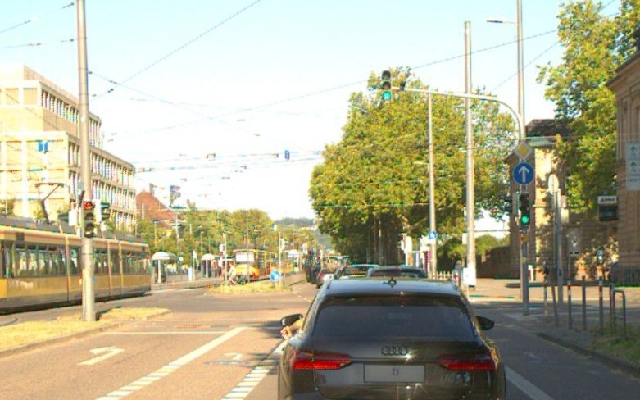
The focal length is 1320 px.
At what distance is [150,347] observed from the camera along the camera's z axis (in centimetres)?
2466

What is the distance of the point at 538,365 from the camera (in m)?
19.3

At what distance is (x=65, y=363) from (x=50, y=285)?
3309cm

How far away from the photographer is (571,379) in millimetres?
17224

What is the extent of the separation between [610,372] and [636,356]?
1.04 metres

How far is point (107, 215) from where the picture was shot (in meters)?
36.3

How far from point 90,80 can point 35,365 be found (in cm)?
1742

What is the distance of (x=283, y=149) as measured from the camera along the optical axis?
4992 centimetres

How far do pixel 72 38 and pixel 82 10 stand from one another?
0.80 metres

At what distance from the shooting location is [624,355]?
19.8 metres

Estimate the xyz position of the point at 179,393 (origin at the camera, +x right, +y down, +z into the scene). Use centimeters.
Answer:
(-167, 219, 1575)

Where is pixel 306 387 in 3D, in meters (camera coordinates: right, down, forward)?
(-0.10, 1.32, 9.73)

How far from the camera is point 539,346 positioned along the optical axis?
926 inches

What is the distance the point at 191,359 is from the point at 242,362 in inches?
45.9

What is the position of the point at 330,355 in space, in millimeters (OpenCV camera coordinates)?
(78, 1095, 9732)

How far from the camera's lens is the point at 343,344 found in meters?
9.85

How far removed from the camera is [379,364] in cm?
988
